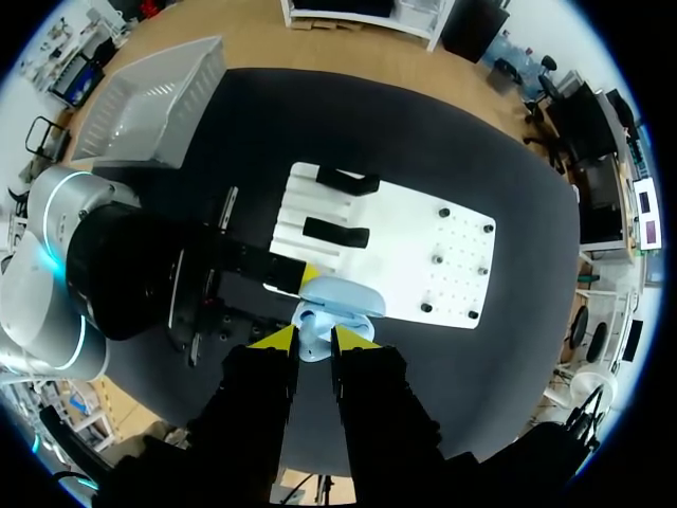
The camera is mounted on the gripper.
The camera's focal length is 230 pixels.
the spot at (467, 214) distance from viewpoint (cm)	25.6
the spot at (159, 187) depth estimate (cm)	26.7
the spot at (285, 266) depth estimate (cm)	13.3
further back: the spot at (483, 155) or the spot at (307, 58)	spot at (307, 58)
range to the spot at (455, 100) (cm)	104.8
